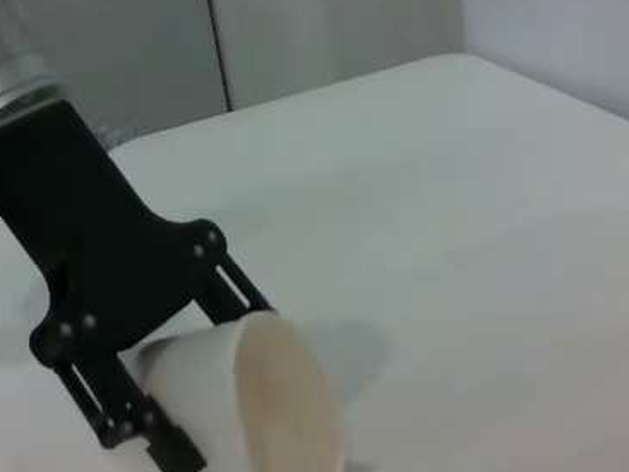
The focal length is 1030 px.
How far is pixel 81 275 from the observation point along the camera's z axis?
371mm

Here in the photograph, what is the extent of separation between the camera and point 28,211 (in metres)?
0.369

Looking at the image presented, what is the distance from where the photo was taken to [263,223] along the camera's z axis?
0.646 metres

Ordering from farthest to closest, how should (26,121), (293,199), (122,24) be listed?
(122,24) → (293,199) → (26,121)

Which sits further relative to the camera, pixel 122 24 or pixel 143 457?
pixel 122 24

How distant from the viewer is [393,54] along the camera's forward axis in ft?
3.605

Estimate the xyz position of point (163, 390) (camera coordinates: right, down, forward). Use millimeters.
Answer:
(-58, 59, 395)

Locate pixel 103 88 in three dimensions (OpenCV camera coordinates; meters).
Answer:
(-0.336, -0.236, 1.639)

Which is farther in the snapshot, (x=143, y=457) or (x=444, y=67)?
(x=444, y=67)

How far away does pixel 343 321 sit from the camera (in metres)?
0.536

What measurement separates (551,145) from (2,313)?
369 mm

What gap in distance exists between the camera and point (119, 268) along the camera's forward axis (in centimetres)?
37.6

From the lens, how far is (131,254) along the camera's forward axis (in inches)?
14.91

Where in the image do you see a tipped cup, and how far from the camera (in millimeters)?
(256,419), 399 millimeters

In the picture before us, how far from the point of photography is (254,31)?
1475 millimetres

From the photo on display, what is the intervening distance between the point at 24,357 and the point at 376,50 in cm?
68.9

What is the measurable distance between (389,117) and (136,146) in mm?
194

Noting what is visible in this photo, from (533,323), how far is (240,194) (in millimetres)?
242
